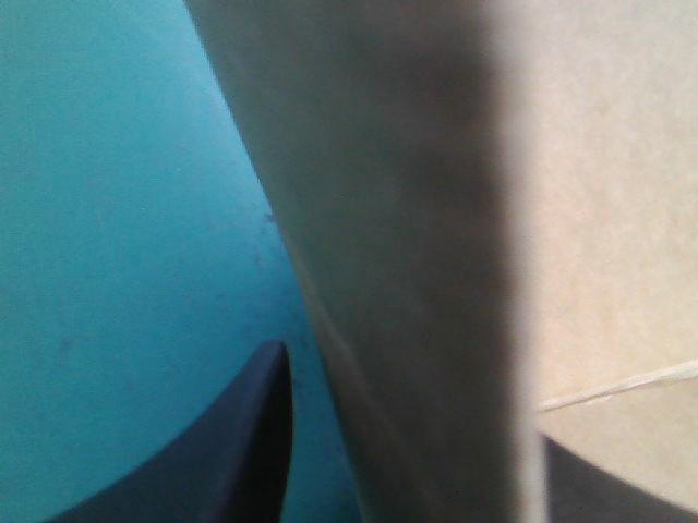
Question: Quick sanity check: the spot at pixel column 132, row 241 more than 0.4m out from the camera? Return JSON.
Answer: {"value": false}

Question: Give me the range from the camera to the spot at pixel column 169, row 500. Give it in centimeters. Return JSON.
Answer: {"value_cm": 6.3}

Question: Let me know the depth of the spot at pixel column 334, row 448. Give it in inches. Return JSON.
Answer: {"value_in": 9.8}

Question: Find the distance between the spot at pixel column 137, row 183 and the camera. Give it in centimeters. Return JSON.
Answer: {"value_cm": 24.5}

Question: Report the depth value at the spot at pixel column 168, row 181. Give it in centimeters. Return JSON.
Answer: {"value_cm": 24.5}

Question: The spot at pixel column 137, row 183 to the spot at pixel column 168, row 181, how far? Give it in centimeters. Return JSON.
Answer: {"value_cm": 1.4}

